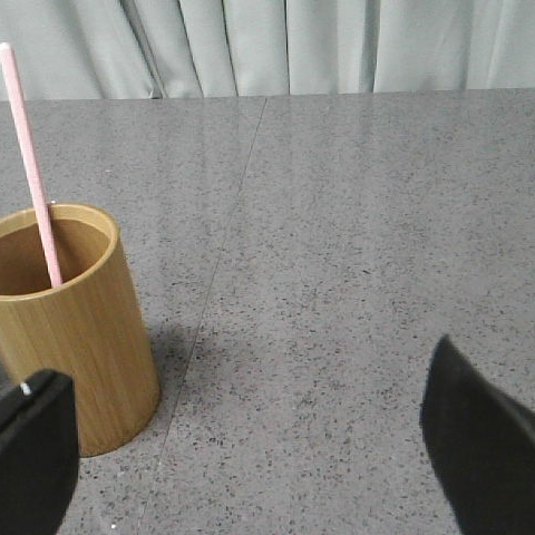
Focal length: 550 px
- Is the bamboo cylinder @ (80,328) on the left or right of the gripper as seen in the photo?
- Left
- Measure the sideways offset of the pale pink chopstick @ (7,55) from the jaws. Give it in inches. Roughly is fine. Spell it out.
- Left: five inches
